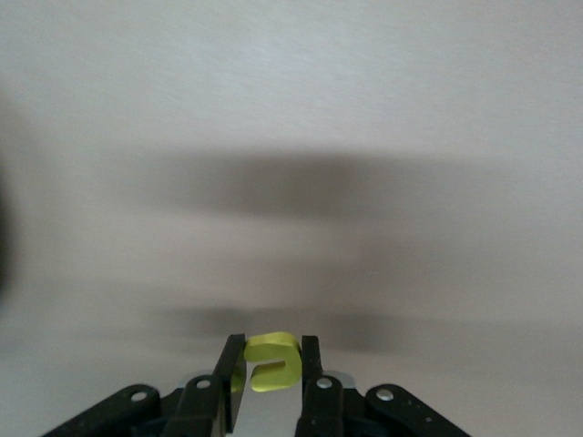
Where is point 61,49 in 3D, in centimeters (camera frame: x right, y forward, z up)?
(-10.6, 15.9, 7.9)

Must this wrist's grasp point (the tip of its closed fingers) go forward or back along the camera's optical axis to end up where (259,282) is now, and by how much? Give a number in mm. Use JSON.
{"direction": "forward", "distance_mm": 25}

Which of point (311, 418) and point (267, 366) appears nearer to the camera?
point (311, 418)

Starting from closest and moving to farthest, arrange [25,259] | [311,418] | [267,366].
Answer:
[311,418] → [267,366] → [25,259]

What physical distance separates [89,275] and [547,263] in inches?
9.61

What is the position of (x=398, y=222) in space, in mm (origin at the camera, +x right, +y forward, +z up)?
(53, 179, 0)

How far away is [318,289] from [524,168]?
0.12m

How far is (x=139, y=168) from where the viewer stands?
17.3 cm

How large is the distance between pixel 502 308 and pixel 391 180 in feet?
0.32

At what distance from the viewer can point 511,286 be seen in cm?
18.8

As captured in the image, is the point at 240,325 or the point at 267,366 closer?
the point at 267,366

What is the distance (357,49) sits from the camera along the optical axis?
157mm

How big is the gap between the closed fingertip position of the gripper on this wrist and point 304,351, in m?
0.03

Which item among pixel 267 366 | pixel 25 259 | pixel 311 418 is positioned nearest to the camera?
pixel 311 418

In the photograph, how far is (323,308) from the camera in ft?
0.63

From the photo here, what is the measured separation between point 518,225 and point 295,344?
0.13m

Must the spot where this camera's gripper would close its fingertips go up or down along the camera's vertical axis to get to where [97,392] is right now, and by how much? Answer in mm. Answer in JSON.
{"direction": "down", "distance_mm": 40}

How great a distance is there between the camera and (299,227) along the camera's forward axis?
0.592ft

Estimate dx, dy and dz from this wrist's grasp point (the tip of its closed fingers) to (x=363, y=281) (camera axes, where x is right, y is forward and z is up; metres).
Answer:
(0.047, 0.024, 0.031)

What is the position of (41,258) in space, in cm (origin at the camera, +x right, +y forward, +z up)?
(-13.5, 18.7, -1.9)

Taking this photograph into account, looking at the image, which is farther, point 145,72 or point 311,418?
point 145,72

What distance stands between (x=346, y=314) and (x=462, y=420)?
0.338 feet

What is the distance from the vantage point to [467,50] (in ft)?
0.51

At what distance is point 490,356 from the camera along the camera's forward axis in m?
0.20

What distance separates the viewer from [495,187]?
0.569ft

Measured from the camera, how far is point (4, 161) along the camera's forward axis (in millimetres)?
173

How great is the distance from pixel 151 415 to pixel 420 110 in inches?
6.36
